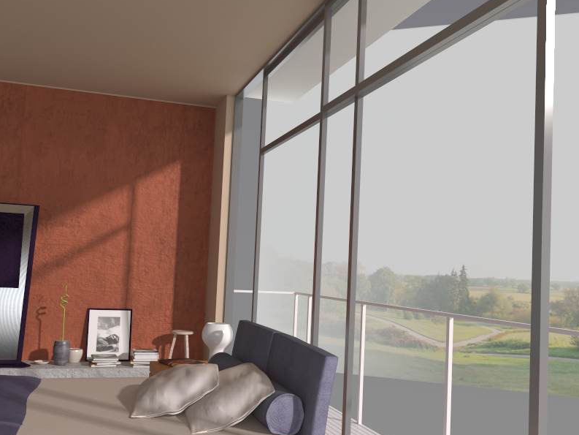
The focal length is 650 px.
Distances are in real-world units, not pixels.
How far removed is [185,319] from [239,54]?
10.2 ft

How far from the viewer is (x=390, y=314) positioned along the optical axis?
909 inches

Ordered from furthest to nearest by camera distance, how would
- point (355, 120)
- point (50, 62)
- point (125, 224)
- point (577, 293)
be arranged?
1. point (577, 293)
2. point (125, 224)
3. point (50, 62)
4. point (355, 120)

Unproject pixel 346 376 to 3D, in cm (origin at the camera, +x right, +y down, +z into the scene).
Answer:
(33, 93, 377)

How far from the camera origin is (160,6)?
15.4ft

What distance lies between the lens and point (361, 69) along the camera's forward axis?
3.92 meters

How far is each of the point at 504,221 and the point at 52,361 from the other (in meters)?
18.2

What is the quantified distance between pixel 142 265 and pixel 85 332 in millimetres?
911

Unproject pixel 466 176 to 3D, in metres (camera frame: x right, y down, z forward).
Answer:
(6.20, -1.43, 22.56)

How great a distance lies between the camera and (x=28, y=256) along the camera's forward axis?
6408 mm

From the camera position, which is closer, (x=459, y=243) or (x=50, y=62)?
(x=50, y=62)

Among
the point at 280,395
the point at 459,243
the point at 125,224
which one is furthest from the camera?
the point at 459,243

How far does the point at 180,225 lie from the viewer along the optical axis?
7304mm

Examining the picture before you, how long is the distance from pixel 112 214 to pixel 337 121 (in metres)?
18.2

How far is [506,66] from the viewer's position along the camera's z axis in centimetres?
2242

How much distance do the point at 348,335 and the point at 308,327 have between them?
2.87 metres

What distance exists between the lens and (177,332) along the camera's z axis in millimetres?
6893

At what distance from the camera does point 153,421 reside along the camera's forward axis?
3.07 metres

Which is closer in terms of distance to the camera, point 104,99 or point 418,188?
point 104,99

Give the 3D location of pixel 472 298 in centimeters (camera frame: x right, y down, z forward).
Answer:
(630, 279, 2209)

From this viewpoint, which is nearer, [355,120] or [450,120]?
[355,120]

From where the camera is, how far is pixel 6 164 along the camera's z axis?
6795mm

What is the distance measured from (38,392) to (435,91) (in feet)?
70.3
